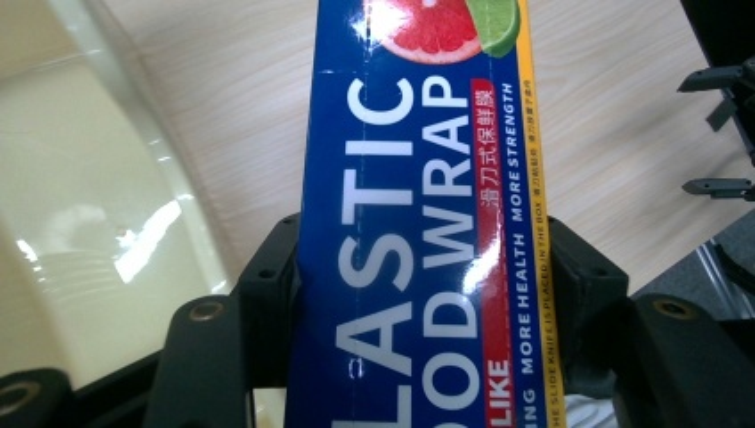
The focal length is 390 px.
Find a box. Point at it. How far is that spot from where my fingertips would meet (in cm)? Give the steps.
Where the fingertips would meet: pixel (410, 239), depth: about 11.4 cm
Box: pixel (419, 222), depth: about 9.1 cm
Forward = object depth - fingertip depth = 9.1 - 11.4 = -2.3 cm
Right of the fingertips: about 0.0 cm
Down from the fingertips: about -0.6 cm
Total distance = sqrt(forward^2 + right^2 + down^2) = sqrt((-2.3)^2 + 0.0^2 + (-0.6)^2) = 2.4 cm
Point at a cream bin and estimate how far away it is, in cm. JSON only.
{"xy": [98, 222], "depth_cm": 30.4}
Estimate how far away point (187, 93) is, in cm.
31.9
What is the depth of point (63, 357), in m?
0.286
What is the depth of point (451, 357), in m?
0.083
